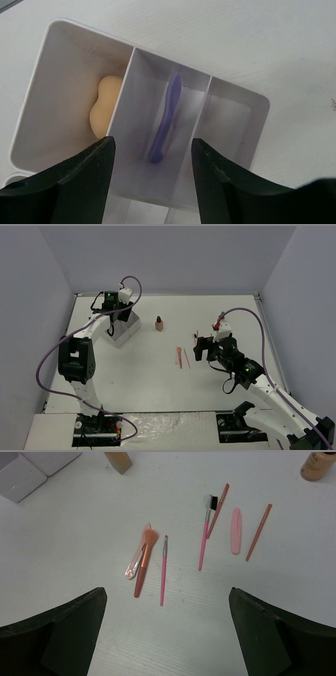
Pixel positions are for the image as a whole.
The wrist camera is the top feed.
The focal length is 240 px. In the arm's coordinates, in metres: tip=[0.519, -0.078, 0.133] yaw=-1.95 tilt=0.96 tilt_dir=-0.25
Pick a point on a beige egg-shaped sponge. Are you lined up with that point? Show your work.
Beige egg-shaped sponge: pixel (104, 109)
Where the gripper would land if lowered straight down: (174, 138)
Gap right in the image ≈ -0.050 m
Gap up in the image ≈ 0.025 m
Image right, in the arm's axes = (cos(yaw), sin(yaw)) = (cos(-1.95), sin(-1.95)) = (-0.370, -0.929)
Image up, in the arm's axes = (-sin(yaw), cos(yaw)) = (0.929, -0.370)
Move = gap right × image right + gap up × image up = -0.050 × (-0.370, -0.929) + 0.025 × (0.929, -0.370) = (0.042, 0.037) m
Target = tip + move = (0.519, -0.078) + (0.042, 0.037) = (0.561, -0.041) m
Length of the move = √(0.042² + 0.037²) = 0.056 m
Lined up (within 0.02 m)? 0.056 ≥ 0.02, so no
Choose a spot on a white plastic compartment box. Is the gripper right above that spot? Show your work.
White plastic compartment box: pixel (61, 69)
Where the gripper would land if lowered straight down: (174, 138)
Gap right in the image ≈ -0.062 m
Gap up in the image ≈ 0.048 m
Image right, in the arm's axes = (cos(yaw), sin(yaw)) = (cos(-1.95), sin(-1.95)) = (-0.370, -0.929)
Image up, in the arm's axes = (-sin(yaw), cos(yaw)) = (0.929, -0.370)
Move = gap right × image right + gap up × image up = -0.062 × (-0.370, -0.929) + 0.048 × (0.929, -0.370) = (0.068, 0.040) m
Target = tip + move = (0.519, -0.078) + (0.068, 0.040) = (0.587, -0.038) m
Length of the move = √(0.068² + 0.040²) = 0.079 m
Lined up (within 0.02 m)? 0.079 ≥ 0.02, so no
